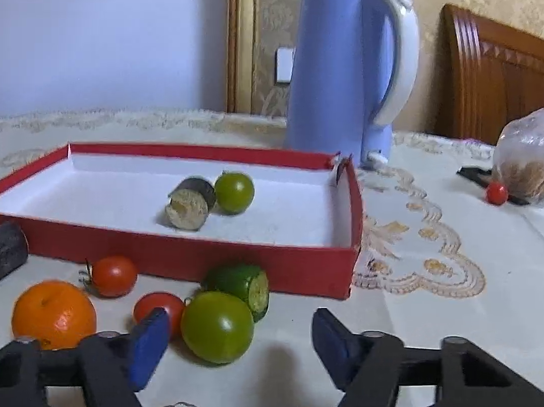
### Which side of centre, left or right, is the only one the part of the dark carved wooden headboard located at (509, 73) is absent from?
left

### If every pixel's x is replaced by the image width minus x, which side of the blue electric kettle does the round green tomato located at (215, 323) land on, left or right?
right

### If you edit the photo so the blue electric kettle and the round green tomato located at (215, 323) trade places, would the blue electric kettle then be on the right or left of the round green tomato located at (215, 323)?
left

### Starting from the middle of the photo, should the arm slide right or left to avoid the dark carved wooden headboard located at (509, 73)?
left

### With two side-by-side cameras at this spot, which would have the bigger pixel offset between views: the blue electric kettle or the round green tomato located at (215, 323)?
the round green tomato

